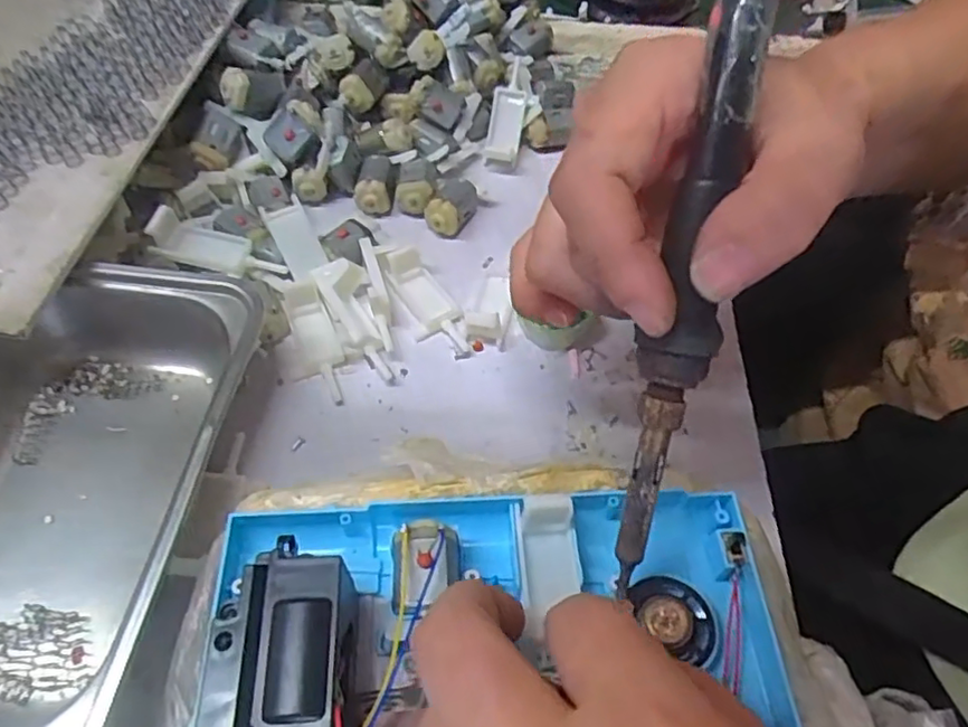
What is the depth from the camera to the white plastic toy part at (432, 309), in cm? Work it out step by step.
Opposite edges: (402, 247), (459, 358)
True span across the view ≈ 5.7 cm
Span in pixels = √((459 − 402)² + (358 − 247)²) = 125 px
Focal length ≈ 680 px
Depth = focal length × true span / span in pixels = 680 × 5.7 / 125 = 31.0 cm
